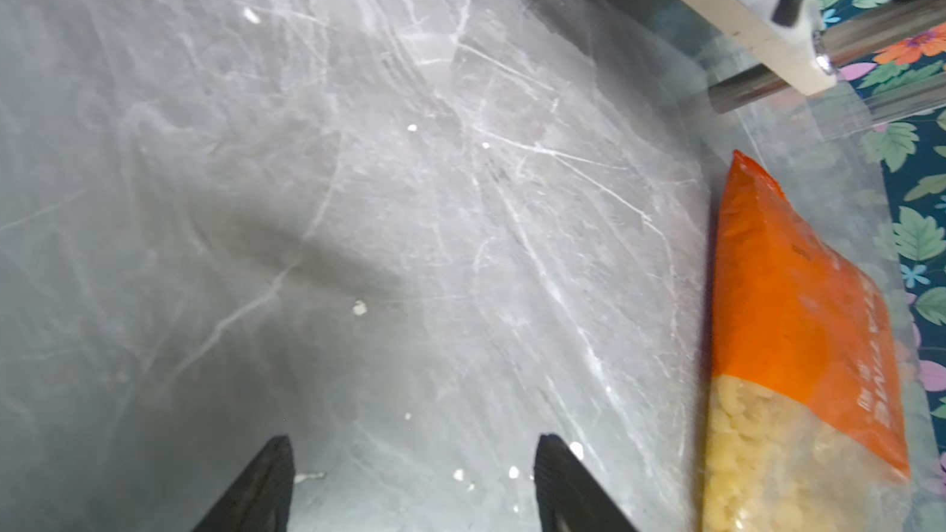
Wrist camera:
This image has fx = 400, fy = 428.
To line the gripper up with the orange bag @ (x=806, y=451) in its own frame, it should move 222 mm to the right and 118 mm down.
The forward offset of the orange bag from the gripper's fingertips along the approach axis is 86 mm.
